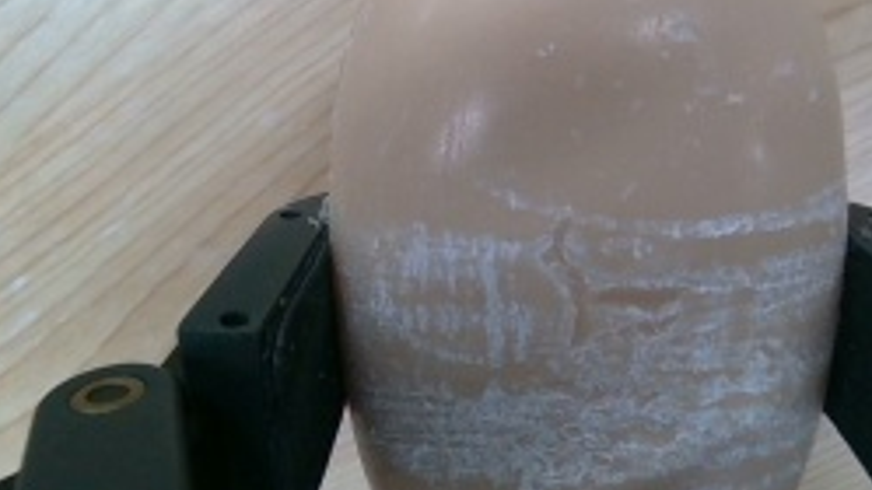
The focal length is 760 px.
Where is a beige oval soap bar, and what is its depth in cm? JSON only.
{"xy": [590, 169], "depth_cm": 6.7}
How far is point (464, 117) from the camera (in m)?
0.067
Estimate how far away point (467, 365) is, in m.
0.072
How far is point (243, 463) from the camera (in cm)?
7.1
